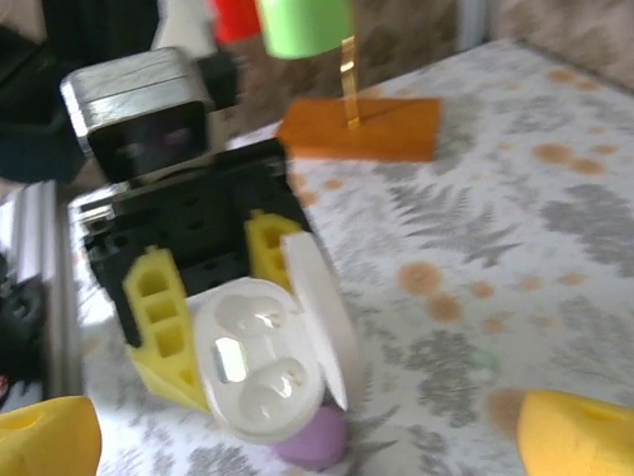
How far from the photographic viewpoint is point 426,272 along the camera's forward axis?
0.477 m

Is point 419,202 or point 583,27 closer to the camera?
point 419,202

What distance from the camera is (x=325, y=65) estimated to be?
789 millimetres

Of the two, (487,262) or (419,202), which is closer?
(487,262)

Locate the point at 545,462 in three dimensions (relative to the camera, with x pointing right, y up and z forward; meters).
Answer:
(0.039, -0.039, 0.086)

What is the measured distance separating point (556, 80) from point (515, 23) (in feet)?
0.549

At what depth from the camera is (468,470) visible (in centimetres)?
34.5

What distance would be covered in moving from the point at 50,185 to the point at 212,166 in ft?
1.940

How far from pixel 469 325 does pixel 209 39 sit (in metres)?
0.336

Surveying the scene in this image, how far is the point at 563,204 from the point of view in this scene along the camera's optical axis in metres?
0.510

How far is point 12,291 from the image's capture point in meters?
0.513

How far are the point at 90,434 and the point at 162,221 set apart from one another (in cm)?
13.0

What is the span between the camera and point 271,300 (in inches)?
7.30

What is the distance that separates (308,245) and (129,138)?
0.221ft

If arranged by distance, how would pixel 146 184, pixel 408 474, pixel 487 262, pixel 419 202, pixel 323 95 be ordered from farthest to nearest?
pixel 323 95
pixel 419 202
pixel 487 262
pixel 408 474
pixel 146 184

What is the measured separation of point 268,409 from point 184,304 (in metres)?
0.050

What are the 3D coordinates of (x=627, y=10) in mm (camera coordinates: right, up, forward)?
(381, 279, 609)

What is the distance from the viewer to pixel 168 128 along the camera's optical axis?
16.1cm

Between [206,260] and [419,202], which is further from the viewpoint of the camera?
[419,202]

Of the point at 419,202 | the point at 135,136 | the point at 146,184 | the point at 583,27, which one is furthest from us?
the point at 583,27

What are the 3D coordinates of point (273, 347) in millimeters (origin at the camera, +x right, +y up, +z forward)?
(-16, -38, 175)

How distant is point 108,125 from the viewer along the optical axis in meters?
0.148

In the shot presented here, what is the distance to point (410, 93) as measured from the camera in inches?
28.34
